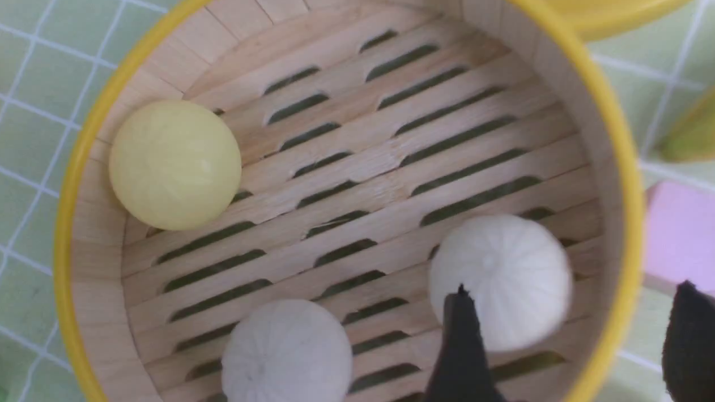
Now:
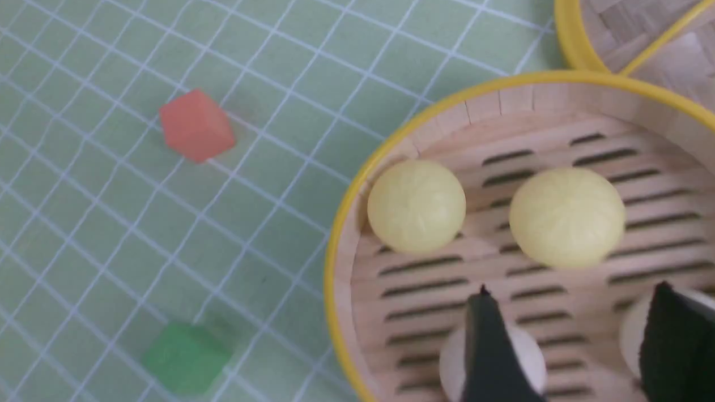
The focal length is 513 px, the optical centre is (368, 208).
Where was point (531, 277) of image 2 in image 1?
[334, 233]
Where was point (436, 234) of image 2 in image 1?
[201, 199]
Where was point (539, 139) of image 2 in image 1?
[324, 50]
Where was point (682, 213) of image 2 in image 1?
[496, 118]
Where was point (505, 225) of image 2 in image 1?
[300, 170]
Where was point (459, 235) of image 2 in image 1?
[244, 194]
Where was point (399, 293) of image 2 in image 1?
[184, 283]
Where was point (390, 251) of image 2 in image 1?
[161, 230]
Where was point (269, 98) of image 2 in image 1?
[11, 54]
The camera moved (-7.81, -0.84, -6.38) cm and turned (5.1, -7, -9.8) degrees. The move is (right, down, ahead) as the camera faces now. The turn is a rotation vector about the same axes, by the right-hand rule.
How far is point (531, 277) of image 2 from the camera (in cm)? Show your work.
In image 1: (334, 233)
Lens distortion: small
Corrected for the turn = (334, 233) rotated by (-5.1, 7, 9.8) degrees = (389, 278)
Parallax in x = 389 − 531 = -142 px
Pixels from centre = 389 − 368 = 21 px
Depth = (focal length × move right − pixels from centre × move ahead) / parallax = (513 × (-7.81) − 21 × (-6.38)) / (-142) = (-4006.53 − (-133.98)) / (-142) = -3872.55 / (-142) = 27.3 cm
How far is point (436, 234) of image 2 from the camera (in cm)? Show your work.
In image 1: (201, 199)
Lens distortion: small
Corrected for the turn = (201, 199) rotated by (-5.1, 7, 9.8) degrees = (268, 222)
Parallax in x = 268 − 436 = -168 px
Pixels from centre = 268 − 368 = -100 px
Depth = (focal length × move right − pixels from centre × move ahead) / parallax = (513 × (-7.81) − (-100) × (-6.38)) / (-168) = (-4006.53 − 638) / (-168) = -4644.53 / (-168) = 27.6 cm
